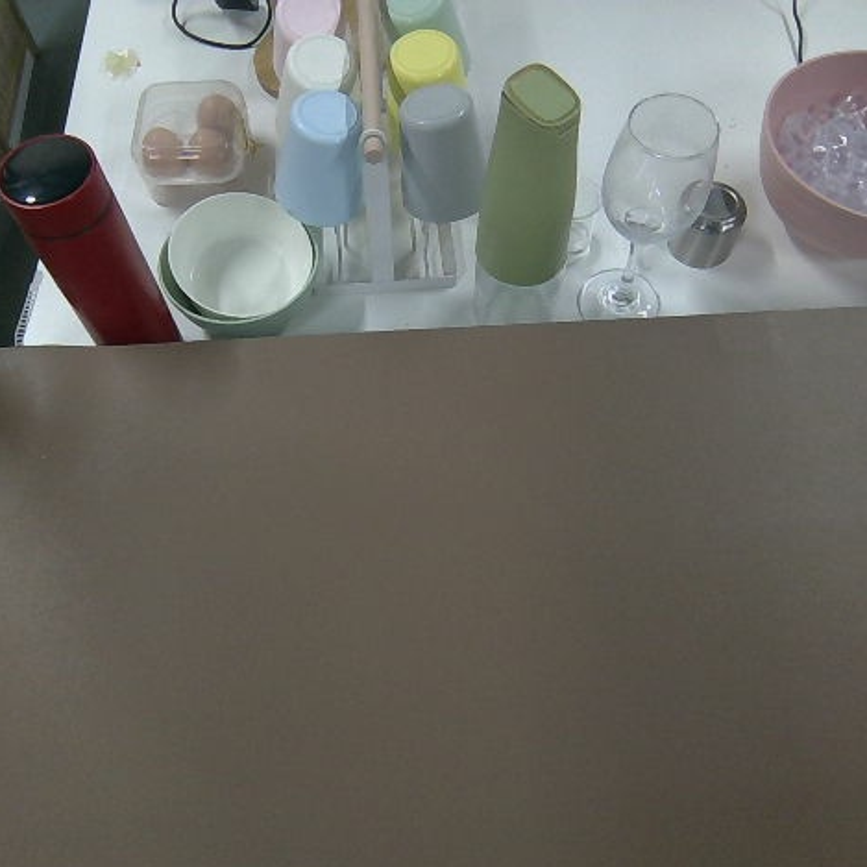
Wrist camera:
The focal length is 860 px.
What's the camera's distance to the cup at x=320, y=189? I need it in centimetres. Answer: 66.5 cm
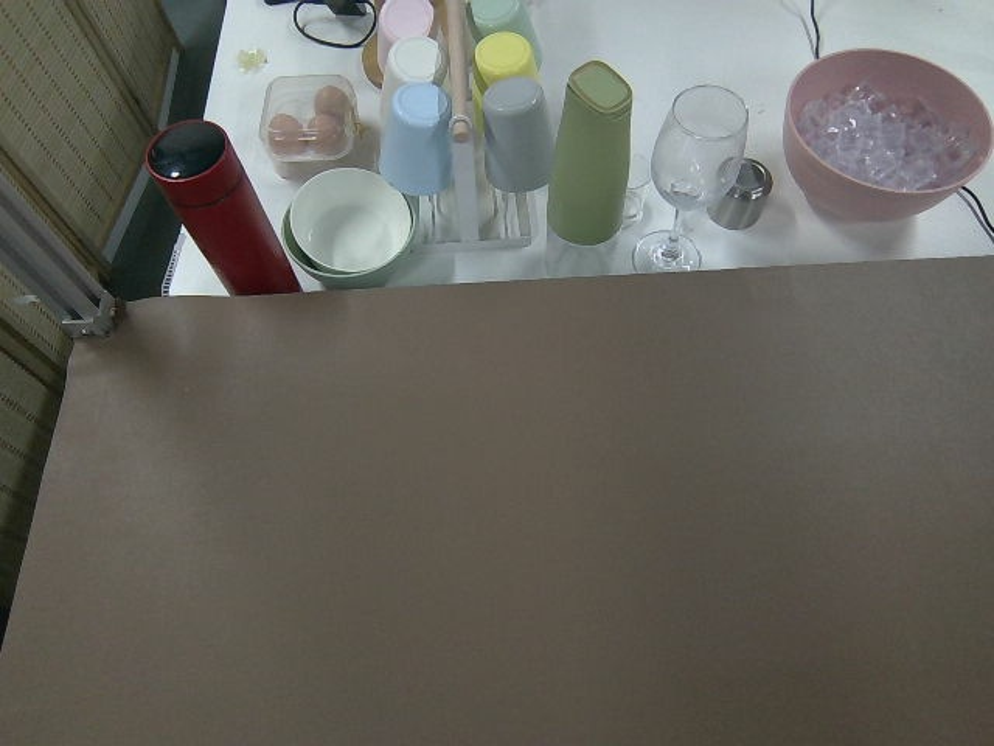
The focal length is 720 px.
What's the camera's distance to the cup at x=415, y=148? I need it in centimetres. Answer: 65.5 cm
